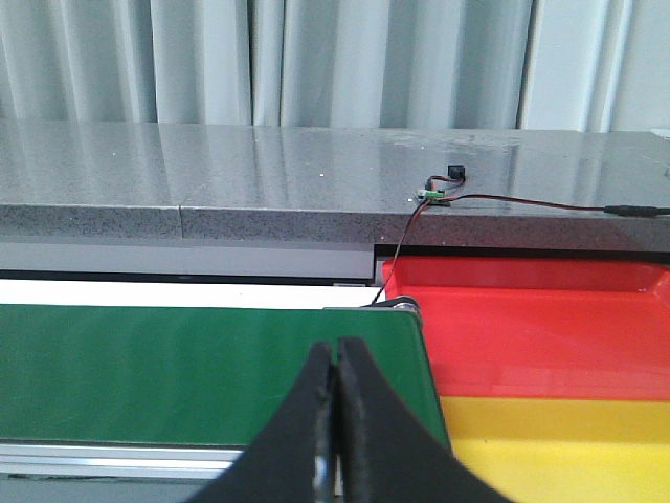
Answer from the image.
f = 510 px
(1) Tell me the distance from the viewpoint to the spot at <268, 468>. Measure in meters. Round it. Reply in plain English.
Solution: The spot at <268, 468> is at a depth of 0.07 meters.
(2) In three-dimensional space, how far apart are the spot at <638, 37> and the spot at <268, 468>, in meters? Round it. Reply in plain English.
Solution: The Euclidean distance from the spot at <638, 37> to the spot at <268, 468> measures 1.24 meters.
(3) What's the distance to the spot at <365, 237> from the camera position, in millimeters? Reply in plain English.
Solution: The distance from the camera to the spot at <365, 237> is 582 millimeters.
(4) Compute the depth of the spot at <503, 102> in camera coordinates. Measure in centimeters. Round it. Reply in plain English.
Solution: The spot at <503, 102> appears at a camera distance of 112 centimeters.
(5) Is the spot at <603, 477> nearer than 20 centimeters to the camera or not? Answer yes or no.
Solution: no
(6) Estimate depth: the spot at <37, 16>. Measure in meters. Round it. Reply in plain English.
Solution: In camera coordinates, the spot at <37, 16> has a depth of 1.13 meters.
